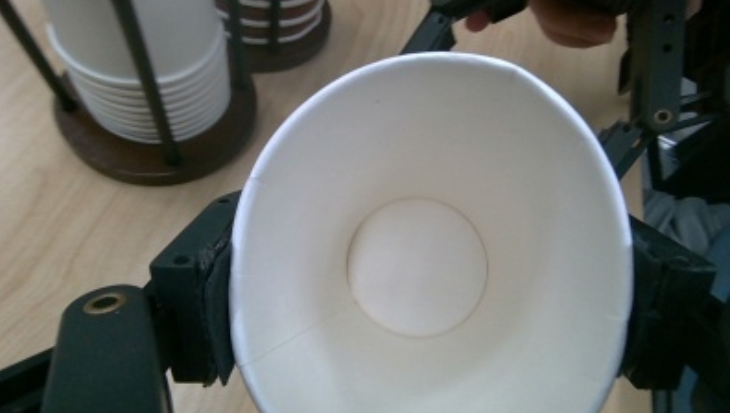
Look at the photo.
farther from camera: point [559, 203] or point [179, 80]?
point [179, 80]
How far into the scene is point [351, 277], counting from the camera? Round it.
12 cm
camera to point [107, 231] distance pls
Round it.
20 cm
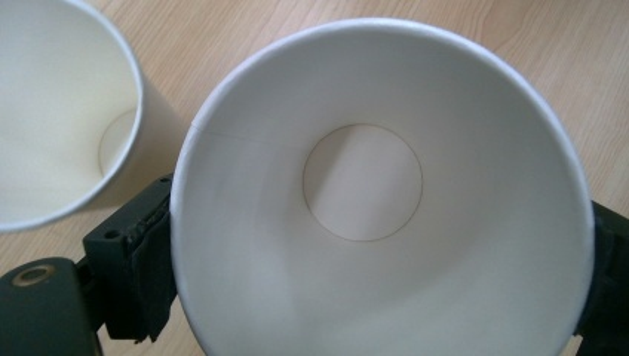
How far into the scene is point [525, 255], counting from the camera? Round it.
8 cm
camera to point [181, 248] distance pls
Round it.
7 cm
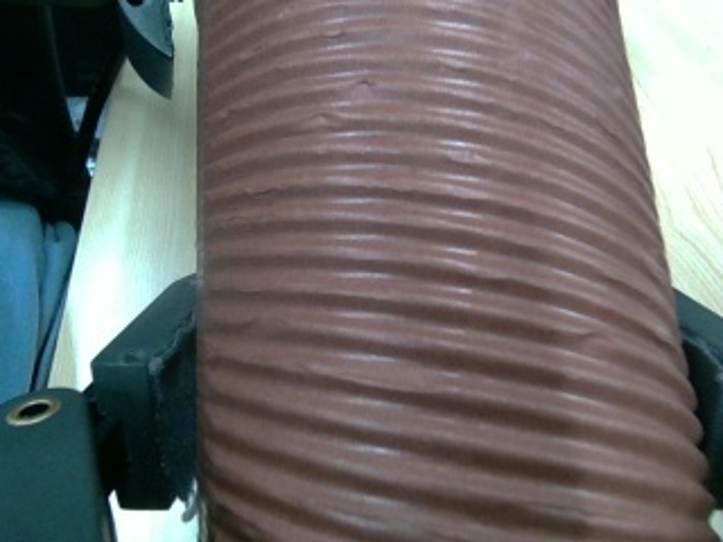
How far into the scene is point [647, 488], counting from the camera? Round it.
5 cm
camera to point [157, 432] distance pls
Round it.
7 cm
